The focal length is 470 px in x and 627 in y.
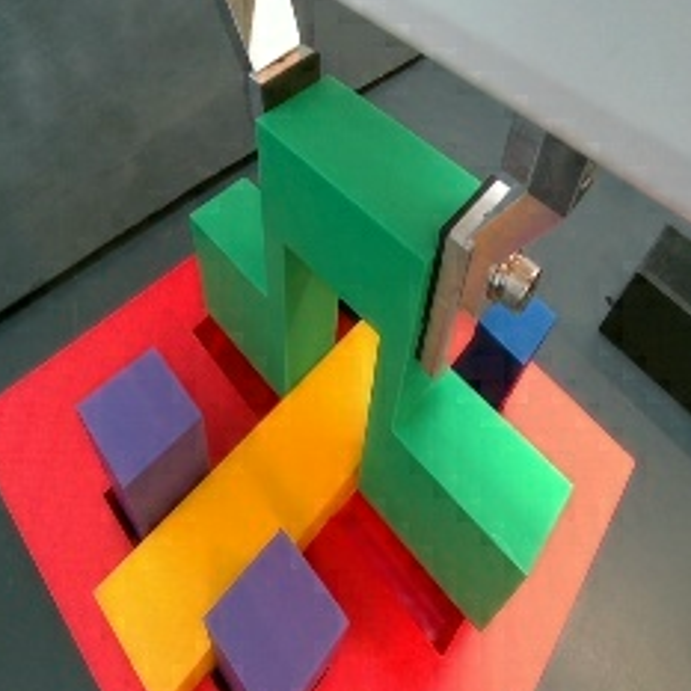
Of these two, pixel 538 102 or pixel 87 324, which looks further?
pixel 87 324

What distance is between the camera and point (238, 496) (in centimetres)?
17.1

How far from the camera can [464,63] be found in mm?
72

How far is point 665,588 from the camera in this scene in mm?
270

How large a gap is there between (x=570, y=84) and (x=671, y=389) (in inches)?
13.60

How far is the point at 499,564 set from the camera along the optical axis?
5.49 inches

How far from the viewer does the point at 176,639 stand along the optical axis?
0.145 metres

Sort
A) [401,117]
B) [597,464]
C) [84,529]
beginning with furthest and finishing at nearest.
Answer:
1. [401,117]
2. [597,464]
3. [84,529]

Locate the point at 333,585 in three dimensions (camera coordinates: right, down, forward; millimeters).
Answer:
(-5, 75, 191)

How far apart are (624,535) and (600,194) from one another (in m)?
0.263

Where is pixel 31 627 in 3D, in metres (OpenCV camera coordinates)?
(-0.149, 0.100, 0.211)

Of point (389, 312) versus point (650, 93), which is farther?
point (389, 312)

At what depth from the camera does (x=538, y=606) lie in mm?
199

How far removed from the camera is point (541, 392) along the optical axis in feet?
0.832

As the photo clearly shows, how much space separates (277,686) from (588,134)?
0.390 ft

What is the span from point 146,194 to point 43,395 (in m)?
0.161

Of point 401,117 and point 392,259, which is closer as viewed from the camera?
point 392,259

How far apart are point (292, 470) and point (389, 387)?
0.187 ft

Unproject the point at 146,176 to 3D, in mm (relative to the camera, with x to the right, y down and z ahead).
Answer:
(-144, -92, 333)

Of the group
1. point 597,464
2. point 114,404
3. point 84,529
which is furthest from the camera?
point 597,464

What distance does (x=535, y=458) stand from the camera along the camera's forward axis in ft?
0.498

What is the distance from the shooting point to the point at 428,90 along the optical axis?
487mm

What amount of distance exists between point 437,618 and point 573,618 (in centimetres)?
8.3
